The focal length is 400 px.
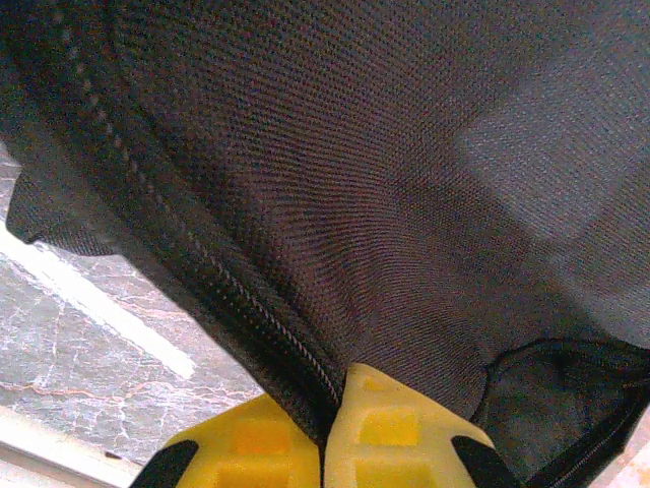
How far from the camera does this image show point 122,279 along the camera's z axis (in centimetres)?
16.4

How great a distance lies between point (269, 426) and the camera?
0.071 metres

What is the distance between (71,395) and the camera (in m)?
0.174

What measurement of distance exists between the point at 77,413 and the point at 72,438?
0.015m

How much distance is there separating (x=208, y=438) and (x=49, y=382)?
0.470 feet

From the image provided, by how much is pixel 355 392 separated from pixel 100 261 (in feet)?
0.408

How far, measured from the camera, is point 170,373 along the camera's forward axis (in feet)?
0.631

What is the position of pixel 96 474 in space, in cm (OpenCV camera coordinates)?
(-11.0, 11.3, 19.6)

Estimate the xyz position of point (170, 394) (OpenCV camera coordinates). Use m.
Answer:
(-0.074, 0.074, 0.197)

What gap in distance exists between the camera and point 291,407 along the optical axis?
73 millimetres

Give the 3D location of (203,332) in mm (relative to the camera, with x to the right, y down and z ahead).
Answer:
(-56, 42, 192)

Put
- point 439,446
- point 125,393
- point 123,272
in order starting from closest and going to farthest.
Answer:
1. point 439,446
2. point 123,272
3. point 125,393

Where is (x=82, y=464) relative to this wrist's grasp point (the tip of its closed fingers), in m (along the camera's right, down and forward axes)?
(-0.115, 0.071, 0.097)

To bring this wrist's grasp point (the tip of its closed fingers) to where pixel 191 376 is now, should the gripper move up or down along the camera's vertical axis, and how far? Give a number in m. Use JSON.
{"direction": "down", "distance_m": 0.031}

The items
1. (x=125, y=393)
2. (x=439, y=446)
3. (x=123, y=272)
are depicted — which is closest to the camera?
(x=439, y=446)

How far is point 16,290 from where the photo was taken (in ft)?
0.487

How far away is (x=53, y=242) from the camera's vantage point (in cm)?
14.3

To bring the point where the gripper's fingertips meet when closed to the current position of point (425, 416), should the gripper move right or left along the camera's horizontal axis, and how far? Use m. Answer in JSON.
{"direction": "right", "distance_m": 0.017}

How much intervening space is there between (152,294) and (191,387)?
0.059 metres

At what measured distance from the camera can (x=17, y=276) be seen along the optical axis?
0.147 metres

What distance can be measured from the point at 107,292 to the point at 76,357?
33mm

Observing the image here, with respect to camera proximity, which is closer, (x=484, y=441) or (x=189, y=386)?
(x=484, y=441)

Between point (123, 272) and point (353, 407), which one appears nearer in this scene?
point (353, 407)

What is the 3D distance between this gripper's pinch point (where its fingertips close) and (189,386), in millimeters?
131

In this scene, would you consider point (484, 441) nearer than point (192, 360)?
Yes

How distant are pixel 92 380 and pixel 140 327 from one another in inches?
1.25

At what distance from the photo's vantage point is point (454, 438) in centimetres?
6.3
